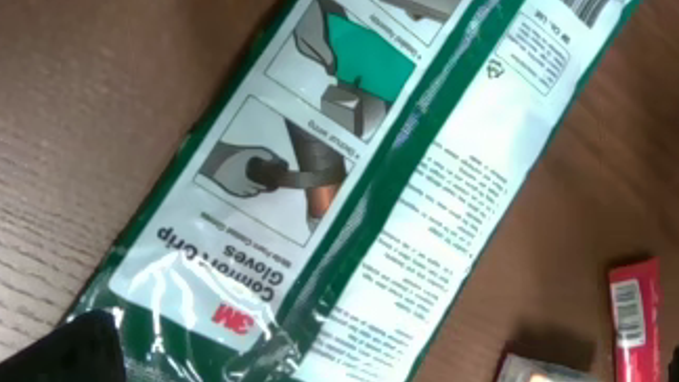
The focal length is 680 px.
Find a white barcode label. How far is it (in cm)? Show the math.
Position in the image: (627, 294)
Opposite edges: (625, 282), (632, 347)
Apparent size = √((632 - 625)² + (347 - 282)²) = 65 px
True size ≈ 3.3 cm
Distance from the camera = focal length × true size / apparent size = 680 × 3.3 / 65 = 34.5 cm
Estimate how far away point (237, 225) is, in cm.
25.7
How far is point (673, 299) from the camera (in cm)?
36.2
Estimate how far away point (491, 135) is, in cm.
29.8
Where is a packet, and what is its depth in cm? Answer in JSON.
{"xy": [292, 259], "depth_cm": 26.6}
